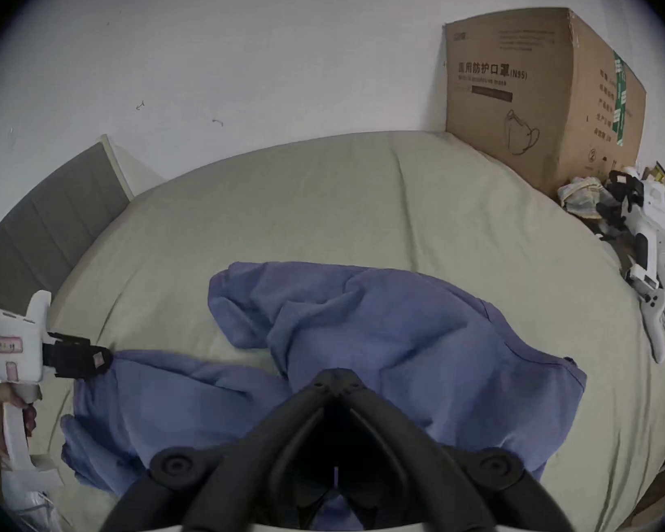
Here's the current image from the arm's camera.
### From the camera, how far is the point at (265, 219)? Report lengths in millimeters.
The camera is 386 mm from the point at (265, 219).

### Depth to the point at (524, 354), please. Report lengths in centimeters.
It's 14.7 cm away.

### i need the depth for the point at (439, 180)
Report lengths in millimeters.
That's 425 mm.

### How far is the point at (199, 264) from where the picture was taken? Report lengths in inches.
Around 12.7 in.

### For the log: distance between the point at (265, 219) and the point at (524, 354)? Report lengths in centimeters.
Straight line: 40.3 cm.

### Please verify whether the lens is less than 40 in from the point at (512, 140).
Yes

